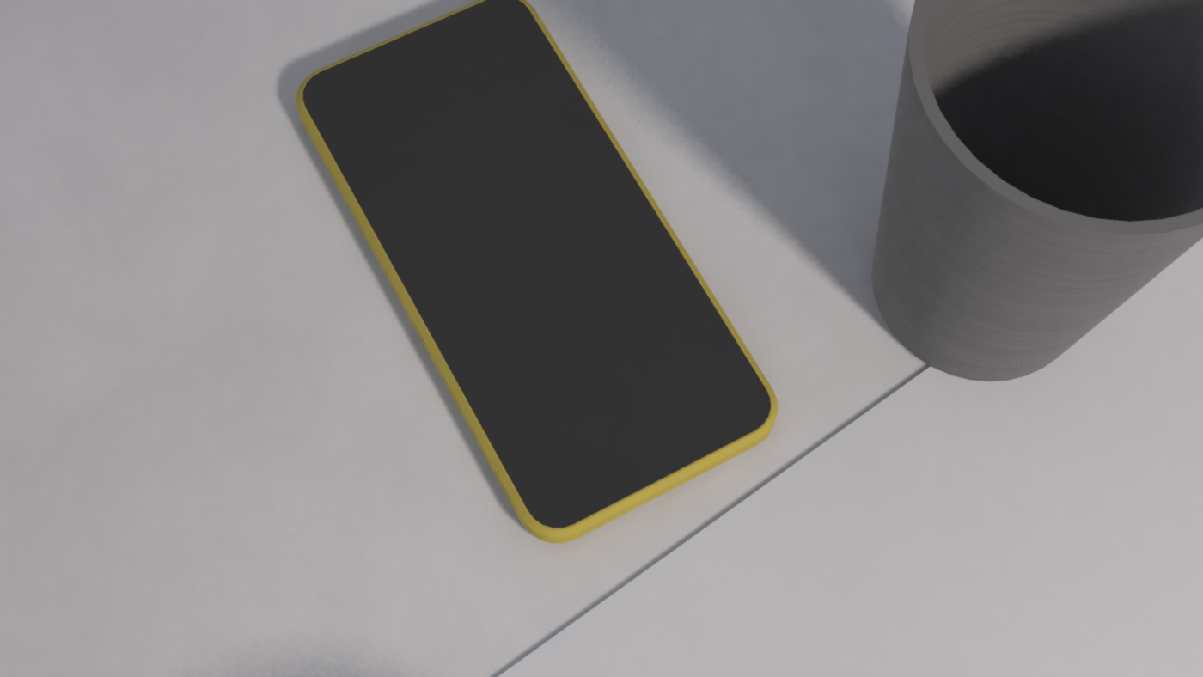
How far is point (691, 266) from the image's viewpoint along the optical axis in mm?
438

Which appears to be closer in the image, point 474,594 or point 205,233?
point 474,594

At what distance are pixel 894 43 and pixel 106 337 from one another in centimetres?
23.2

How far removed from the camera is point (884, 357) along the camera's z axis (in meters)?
0.438

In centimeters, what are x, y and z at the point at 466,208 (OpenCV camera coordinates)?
(-3.6, -3.4, 44.2)

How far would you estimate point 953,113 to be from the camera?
1.372ft

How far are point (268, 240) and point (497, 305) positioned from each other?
0.217 feet

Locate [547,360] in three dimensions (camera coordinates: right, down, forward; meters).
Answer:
(-0.014, 0.006, 0.426)

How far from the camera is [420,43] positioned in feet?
1.516

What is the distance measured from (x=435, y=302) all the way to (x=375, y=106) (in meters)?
0.061

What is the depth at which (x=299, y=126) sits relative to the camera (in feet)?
1.508

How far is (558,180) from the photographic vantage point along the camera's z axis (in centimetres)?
44.6

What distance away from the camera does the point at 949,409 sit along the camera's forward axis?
43.2 cm

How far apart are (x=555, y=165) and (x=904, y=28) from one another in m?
0.112

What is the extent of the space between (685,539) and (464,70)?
144 mm

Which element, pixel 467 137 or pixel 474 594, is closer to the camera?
pixel 474 594

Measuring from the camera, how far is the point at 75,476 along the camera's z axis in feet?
1.371

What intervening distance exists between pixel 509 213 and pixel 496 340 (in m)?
0.037

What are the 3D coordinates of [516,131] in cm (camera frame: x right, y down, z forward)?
(-2.3, -5.6, 45.2)

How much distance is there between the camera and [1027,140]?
0.432m
